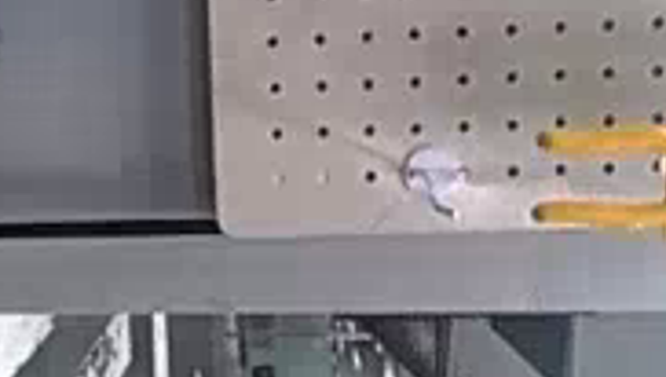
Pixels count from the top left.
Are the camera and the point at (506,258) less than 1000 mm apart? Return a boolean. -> True
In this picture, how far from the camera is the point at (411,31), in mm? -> 500
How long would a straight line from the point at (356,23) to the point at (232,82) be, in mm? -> 85
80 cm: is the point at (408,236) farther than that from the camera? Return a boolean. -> False
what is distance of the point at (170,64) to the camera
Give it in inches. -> 20.6
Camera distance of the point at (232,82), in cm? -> 49.5
